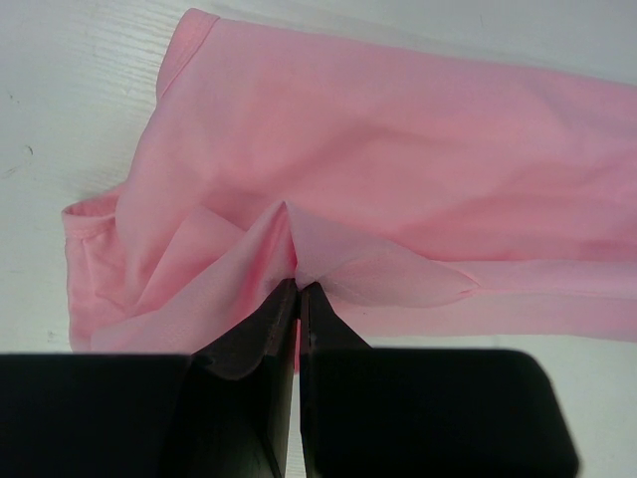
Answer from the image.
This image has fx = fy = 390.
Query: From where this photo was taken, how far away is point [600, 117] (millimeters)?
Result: 237 millimeters
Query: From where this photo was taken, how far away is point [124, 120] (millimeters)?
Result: 211 millimeters
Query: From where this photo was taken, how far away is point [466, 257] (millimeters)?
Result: 241 millimeters
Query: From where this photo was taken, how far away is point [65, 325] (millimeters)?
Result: 226 millimeters
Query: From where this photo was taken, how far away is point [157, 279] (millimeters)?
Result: 202 millimeters
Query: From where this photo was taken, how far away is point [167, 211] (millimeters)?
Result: 208 millimeters
